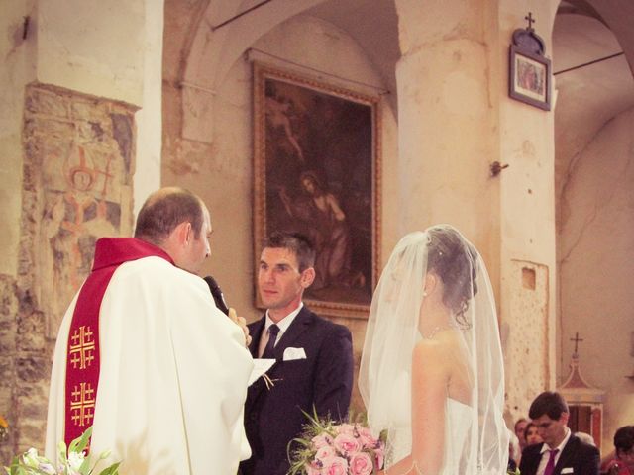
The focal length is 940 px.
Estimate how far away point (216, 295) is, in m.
3.71
